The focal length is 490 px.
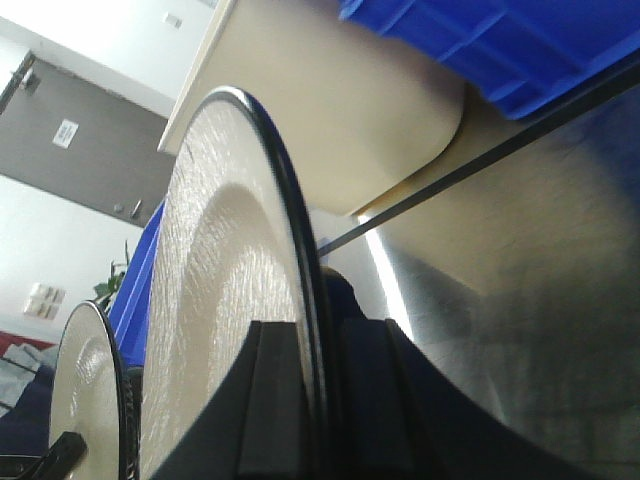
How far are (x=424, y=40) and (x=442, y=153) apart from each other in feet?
0.483

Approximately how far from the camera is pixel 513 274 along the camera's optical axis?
0.332 meters

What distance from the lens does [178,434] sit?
0.222m

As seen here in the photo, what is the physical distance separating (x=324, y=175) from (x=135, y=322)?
446mm

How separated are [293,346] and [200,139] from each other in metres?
0.120

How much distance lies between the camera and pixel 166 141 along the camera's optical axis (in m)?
0.506

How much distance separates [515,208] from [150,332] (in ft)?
0.841

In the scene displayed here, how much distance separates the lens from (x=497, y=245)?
356 millimetres

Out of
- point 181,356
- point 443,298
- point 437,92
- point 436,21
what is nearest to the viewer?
point 181,356

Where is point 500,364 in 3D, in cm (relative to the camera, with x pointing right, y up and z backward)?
(11.4, -8.6, -31.1)

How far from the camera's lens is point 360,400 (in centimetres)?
8.6

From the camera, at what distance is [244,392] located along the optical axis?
0.289ft

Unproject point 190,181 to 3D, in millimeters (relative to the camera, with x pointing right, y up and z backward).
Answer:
(-56, 20, -218)

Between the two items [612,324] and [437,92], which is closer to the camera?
[612,324]

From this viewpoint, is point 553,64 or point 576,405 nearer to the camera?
point 576,405

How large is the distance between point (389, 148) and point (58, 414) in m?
0.378

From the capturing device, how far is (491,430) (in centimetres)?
7.5

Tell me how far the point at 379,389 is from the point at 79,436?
0.386 meters

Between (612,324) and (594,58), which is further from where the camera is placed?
(594,58)

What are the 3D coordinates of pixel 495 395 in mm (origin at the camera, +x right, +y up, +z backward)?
(108, -103, -305)

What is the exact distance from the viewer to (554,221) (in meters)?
0.319

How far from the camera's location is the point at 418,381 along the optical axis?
0.287 ft

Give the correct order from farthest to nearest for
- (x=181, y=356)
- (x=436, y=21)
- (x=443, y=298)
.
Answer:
1. (x=443, y=298)
2. (x=436, y=21)
3. (x=181, y=356)
